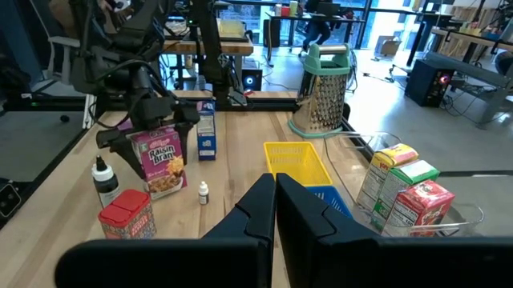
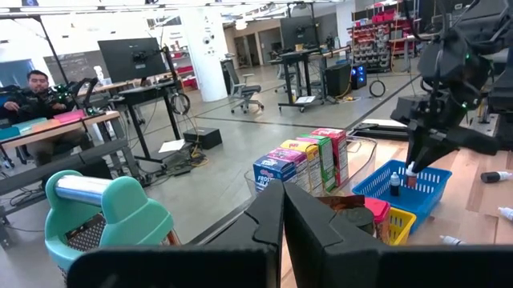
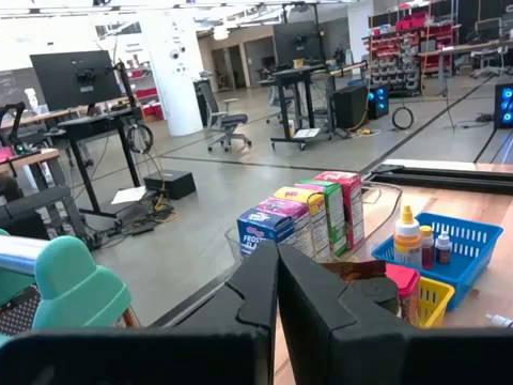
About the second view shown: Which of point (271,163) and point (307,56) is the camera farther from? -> Point (307,56) is the more distant one.
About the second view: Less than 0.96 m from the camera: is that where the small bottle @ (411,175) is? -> Yes
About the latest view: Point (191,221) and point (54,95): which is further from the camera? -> That would be point (191,221).
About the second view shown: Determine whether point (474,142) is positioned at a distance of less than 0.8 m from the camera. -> Yes
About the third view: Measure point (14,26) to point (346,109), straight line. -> Around 3.49 m, point to point.
